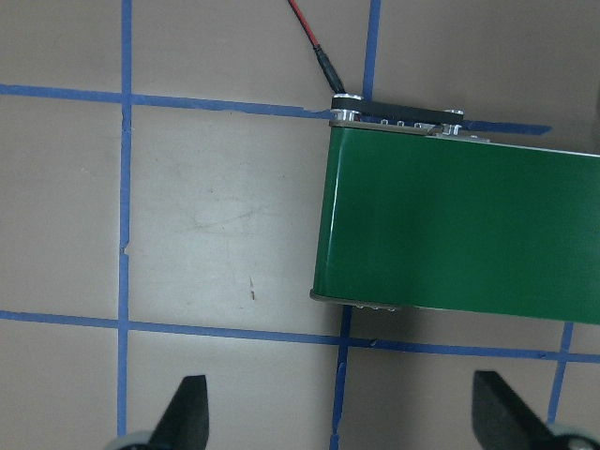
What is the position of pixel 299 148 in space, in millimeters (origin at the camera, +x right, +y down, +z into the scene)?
(-3, -79, 440)

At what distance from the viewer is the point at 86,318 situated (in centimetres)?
47.1

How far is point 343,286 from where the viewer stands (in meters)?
0.39

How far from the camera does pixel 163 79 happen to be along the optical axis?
1.406ft

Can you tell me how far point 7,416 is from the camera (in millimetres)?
492

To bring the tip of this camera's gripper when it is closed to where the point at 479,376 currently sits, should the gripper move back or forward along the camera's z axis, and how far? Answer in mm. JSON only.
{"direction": "back", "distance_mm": 21}

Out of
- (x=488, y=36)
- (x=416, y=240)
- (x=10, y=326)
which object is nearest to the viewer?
(x=416, y=240)

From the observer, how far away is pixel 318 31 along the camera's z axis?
420 mm

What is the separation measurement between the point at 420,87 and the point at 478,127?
7.1 centimetres

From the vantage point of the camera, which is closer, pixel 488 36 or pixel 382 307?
pixel 382 307

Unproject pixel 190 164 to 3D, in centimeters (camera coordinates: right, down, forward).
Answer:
(-11.4, -6.3, 44.3)

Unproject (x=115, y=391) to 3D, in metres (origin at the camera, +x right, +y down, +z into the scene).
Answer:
(-0.209, 0.184, 0.486)

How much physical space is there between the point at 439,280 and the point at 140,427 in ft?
1.22

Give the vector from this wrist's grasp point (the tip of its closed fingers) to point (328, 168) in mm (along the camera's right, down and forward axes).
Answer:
(10, -108, 217)

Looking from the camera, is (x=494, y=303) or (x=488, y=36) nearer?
(x=494, y=303)

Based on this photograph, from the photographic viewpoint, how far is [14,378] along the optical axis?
484 millimetres

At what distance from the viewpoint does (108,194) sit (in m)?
0.45

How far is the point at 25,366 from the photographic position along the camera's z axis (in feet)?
1.58

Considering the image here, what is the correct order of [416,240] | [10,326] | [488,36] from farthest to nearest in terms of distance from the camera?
[10,326], [488,36], [416,240]

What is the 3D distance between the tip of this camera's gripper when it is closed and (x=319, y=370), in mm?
336

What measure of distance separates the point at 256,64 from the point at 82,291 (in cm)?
30.1

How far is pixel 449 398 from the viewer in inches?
19.08

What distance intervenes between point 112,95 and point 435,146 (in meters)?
0.31

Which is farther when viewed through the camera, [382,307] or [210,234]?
[210,234]

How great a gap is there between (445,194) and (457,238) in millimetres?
41

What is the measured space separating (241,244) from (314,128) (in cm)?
14.1

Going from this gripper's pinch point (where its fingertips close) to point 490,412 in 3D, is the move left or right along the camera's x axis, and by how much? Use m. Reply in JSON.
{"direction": "right", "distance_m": 0.044}
